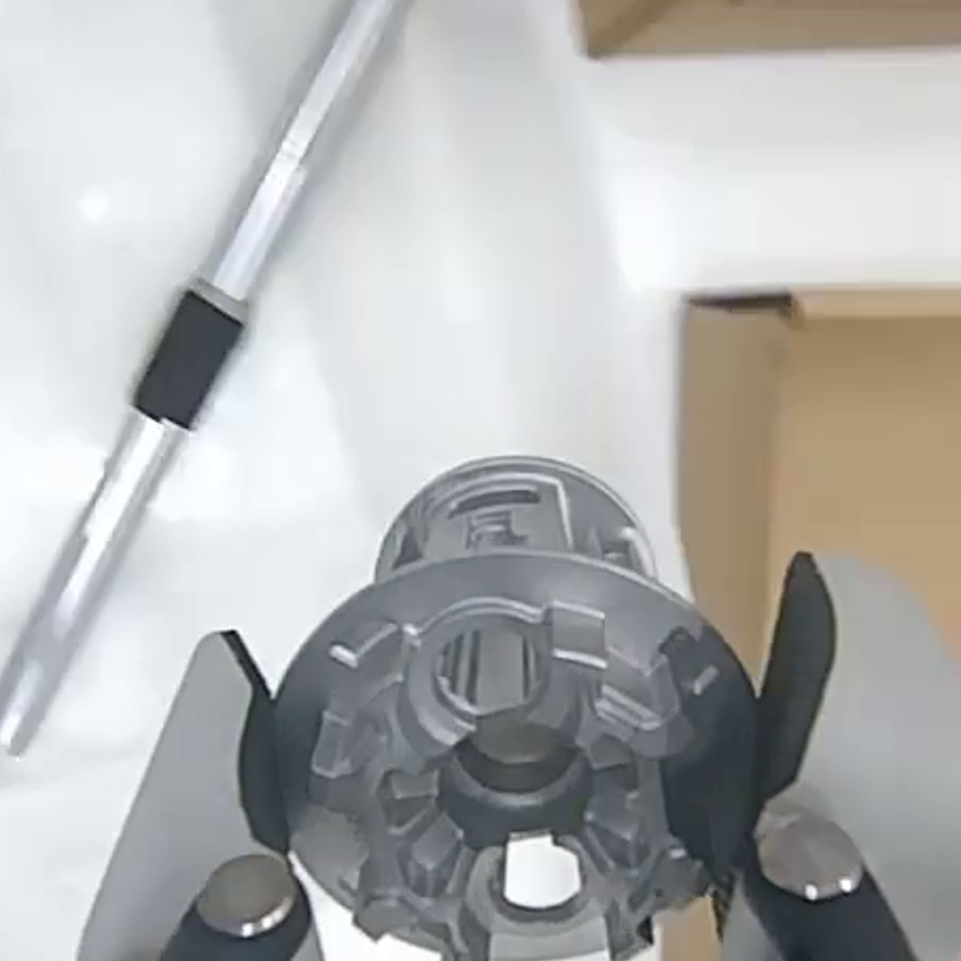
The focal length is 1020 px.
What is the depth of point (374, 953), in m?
0.334
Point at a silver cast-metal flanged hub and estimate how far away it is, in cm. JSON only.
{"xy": [516, 682], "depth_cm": 11.0}
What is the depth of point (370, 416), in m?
0.287
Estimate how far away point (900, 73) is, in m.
0.297
